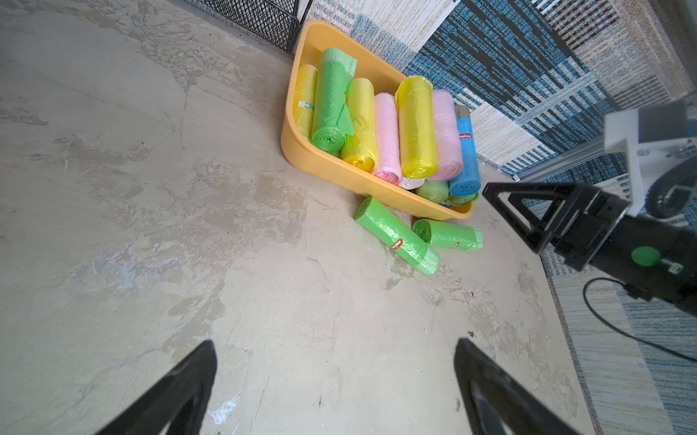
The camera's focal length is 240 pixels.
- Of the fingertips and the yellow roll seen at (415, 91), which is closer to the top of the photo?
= the yellow roll seen at (415, 91)
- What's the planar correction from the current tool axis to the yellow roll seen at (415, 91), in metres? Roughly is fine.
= right 0.11, up 0.07
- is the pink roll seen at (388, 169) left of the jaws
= no
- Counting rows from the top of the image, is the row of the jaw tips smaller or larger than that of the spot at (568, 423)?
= smaller
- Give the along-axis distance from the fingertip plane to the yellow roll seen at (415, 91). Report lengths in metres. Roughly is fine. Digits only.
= 0.32
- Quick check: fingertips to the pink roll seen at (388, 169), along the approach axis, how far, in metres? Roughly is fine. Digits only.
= 0.24
